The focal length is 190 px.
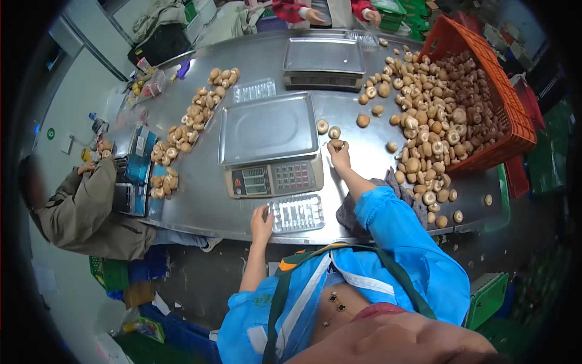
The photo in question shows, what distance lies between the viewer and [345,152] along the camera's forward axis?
59.0 cm

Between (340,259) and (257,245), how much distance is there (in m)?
0.278

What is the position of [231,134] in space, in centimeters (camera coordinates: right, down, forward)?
(-23.5, -14.8, 62.7)

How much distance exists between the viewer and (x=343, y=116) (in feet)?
2.399

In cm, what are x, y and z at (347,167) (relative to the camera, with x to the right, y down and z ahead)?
(14.7, -2.7, 53.6)

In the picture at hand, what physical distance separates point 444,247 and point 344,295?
76.38 inches

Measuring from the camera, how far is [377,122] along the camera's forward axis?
0.696m

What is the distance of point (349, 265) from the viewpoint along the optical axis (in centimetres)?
26.5

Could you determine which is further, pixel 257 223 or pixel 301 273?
pixel 257 223

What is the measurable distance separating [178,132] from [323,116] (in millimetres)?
646

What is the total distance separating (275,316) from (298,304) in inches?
1.62

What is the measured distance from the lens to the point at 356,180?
1.609ft

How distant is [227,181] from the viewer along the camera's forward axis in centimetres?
63.4

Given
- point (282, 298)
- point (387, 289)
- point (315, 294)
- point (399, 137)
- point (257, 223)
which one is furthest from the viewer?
point (399, 137)

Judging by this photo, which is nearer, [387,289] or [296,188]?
[387,289]

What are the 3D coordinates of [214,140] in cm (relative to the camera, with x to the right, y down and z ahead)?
(-36.5, -15.9, 75.3)

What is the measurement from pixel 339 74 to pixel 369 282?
0.731 m

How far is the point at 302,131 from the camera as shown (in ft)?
1.948

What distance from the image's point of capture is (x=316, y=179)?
611mm

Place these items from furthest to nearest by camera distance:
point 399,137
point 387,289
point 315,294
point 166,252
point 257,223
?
point 166,252 > point 399,137 > point 257,223 > point 315,294 > point 387,289

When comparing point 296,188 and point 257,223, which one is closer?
point 257,223

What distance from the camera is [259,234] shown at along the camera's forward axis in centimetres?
50.6

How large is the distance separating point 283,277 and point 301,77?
72.3cm
